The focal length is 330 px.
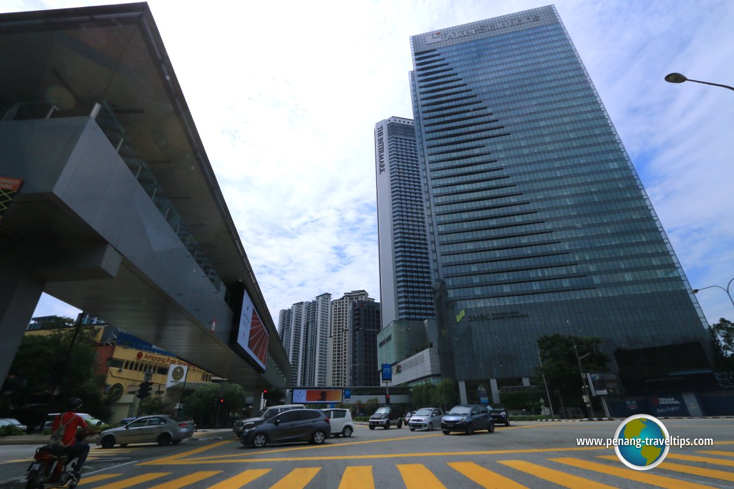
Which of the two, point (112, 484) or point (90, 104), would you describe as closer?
point (112, 484)

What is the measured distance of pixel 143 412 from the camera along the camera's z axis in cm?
4688

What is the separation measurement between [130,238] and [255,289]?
17.1 metres

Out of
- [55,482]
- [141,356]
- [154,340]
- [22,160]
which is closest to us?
[55,482]

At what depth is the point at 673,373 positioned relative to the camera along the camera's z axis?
2443 inches

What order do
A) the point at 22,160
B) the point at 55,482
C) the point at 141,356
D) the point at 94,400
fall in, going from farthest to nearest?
the point at 141,356, the point at 94,400, the point at 22,160, the point at 55,482

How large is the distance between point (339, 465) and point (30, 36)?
14.1 meters

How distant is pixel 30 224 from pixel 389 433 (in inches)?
815

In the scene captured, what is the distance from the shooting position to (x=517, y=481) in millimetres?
6062

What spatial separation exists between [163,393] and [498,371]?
6796 cm

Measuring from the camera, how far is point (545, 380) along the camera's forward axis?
49375mm

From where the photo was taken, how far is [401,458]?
30.6ft

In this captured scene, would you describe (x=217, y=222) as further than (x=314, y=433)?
Yes

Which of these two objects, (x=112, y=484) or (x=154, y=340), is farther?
(x=154, y=340)

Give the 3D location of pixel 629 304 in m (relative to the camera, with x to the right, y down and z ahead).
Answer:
(61.03, 13.94, 76.81)

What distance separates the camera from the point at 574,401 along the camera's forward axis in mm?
48688

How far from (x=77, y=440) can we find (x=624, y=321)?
95714mm

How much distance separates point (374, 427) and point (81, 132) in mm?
29351

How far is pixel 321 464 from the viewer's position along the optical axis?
861cm

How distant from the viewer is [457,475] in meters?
6.61

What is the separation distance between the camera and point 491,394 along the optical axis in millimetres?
73938

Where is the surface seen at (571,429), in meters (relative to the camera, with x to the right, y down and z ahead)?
(11.08, 10.03, 17.91)

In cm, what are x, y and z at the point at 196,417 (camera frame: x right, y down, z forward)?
(-2407, 2448, 4678)
